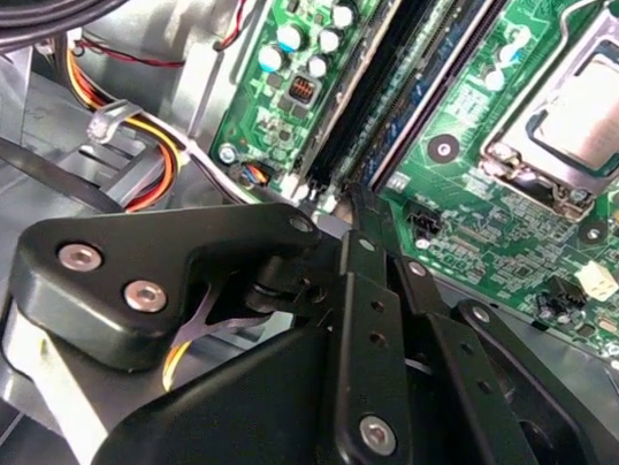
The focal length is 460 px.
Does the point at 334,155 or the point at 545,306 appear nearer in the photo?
the point at 334,155

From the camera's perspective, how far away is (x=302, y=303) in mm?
109

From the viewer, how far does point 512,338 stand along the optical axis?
0.365ft

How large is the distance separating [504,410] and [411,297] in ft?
0.125

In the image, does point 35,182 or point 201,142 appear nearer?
point 35,182

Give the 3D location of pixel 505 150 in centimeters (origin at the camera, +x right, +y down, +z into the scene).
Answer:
(7.5, -3.1, 17.0)

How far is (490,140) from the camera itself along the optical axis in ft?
0.553

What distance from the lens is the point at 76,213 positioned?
0.128 metres

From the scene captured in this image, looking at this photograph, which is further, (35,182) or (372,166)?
(372,166)

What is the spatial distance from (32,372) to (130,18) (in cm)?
14.8

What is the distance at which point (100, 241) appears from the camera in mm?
83

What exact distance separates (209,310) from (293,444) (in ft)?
0.161

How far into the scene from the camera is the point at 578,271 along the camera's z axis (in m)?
0.196

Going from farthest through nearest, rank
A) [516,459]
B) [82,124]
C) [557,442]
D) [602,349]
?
[602,349] → [82,124] → [557,442] → [516,459]

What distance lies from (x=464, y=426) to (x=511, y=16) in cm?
13.4

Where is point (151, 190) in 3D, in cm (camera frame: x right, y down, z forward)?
(-5.7, -1.5, 16.7)

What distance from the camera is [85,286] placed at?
0.239 feet

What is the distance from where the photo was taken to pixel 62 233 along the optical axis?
8.1 centimetres

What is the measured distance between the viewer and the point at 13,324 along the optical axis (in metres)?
0.079

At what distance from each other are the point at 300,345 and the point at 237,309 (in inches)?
1.28

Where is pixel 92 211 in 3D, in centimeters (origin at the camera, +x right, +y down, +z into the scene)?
(-6.1, -0.6, 13.0)

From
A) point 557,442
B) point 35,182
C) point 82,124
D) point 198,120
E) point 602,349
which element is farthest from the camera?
point 602,349

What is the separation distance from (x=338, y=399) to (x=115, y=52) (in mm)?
170
